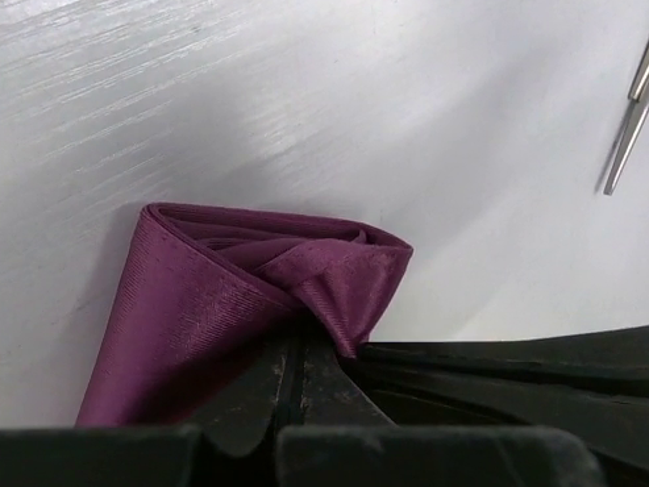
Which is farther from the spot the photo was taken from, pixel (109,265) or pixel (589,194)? pixel (589,194)
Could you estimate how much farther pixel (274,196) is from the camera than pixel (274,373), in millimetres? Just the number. 41
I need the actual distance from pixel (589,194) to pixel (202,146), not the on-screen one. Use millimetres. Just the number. 219
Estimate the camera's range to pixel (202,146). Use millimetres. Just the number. 126
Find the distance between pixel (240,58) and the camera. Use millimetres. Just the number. 126
